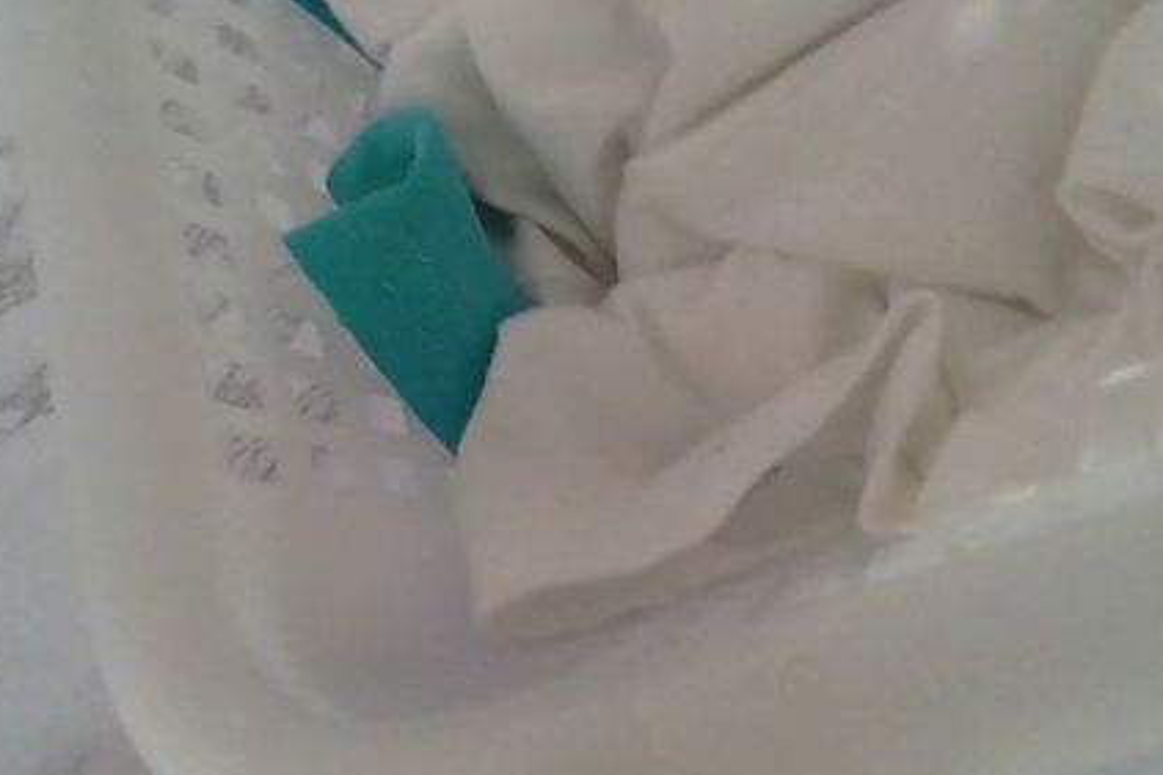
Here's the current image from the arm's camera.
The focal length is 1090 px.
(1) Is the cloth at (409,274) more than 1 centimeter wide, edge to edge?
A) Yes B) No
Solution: A)
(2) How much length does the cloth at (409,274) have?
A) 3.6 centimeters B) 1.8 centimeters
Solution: A)
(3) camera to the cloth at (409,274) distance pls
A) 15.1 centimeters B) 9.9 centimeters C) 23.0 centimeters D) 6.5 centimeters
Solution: A)
